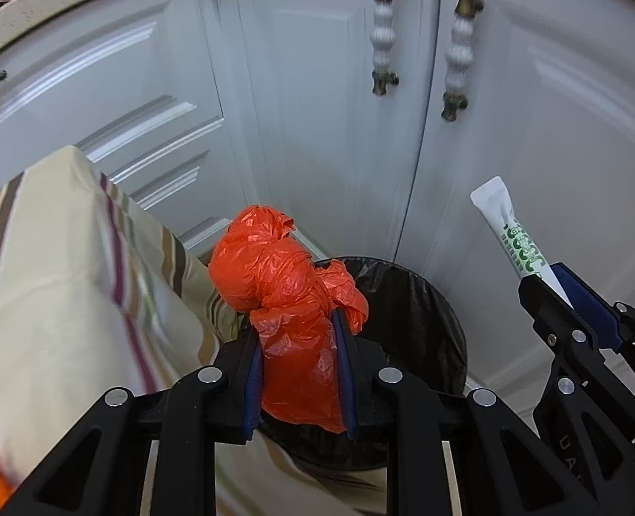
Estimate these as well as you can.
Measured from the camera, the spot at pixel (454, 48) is 18 cm away.
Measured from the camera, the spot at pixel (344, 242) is 57 cm away.
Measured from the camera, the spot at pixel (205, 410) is 7 cm away.
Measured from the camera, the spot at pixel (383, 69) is 24 cm away.
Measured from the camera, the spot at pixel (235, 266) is 12 cm away.
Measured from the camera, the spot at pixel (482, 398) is 7 cm away.
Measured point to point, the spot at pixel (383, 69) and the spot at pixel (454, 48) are 8 cm apart.
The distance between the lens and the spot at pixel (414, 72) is 25 cm.
